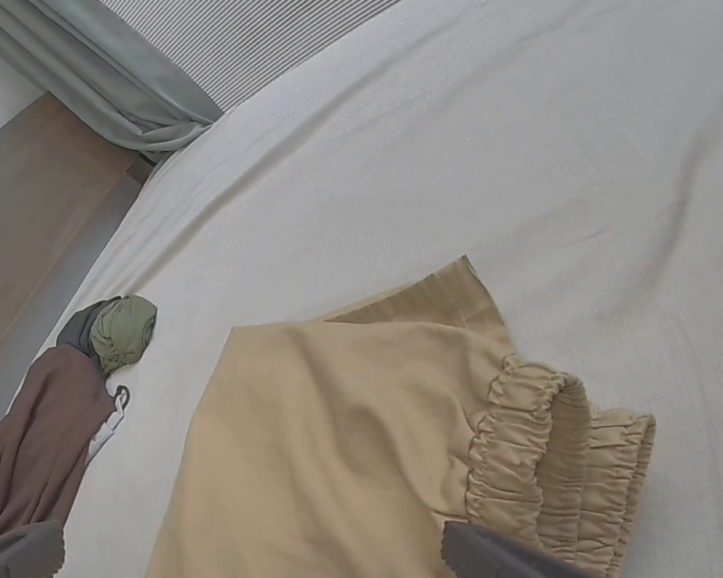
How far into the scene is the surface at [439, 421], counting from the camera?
16.3 cm
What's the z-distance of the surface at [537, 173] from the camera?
28.3 cm
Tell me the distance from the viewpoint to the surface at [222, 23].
107.3 cm
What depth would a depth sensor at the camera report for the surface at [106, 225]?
106.4 cm
